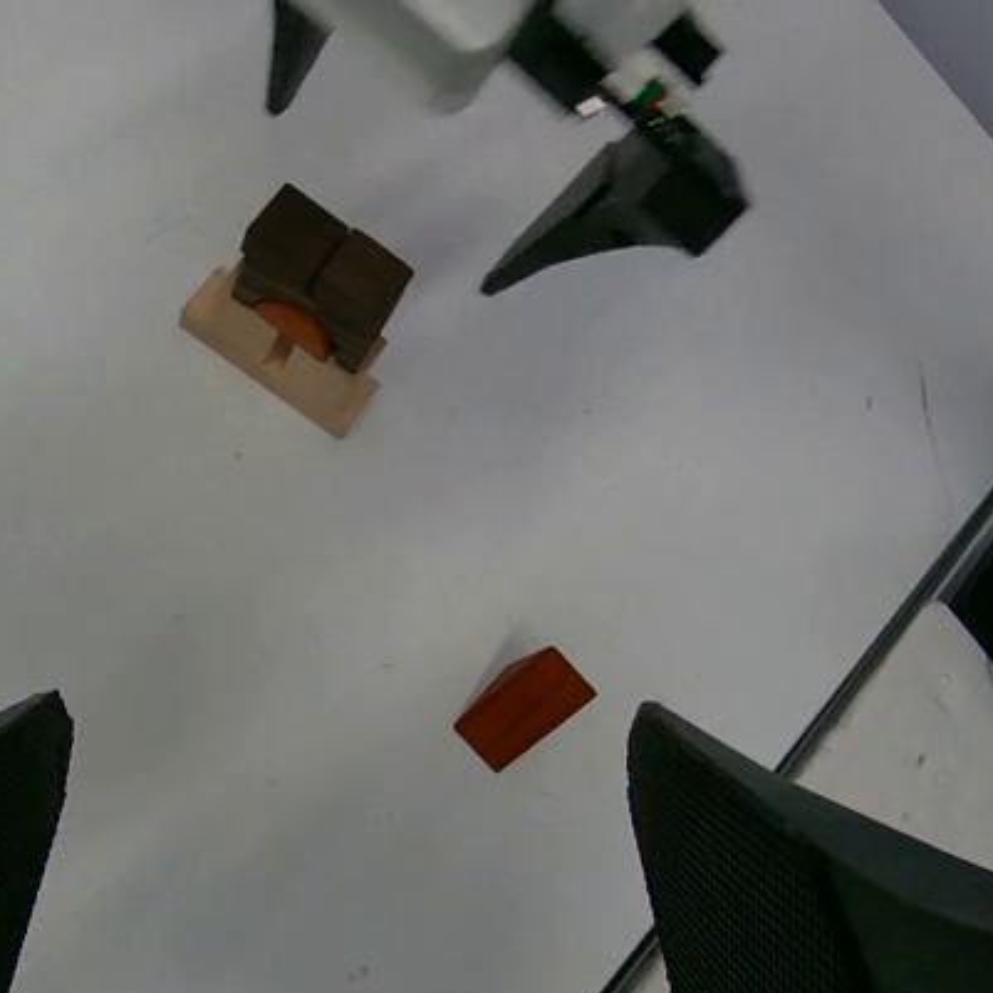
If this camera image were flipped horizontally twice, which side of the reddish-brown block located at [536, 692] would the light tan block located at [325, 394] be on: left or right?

left

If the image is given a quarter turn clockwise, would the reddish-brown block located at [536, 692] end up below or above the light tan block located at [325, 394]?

below

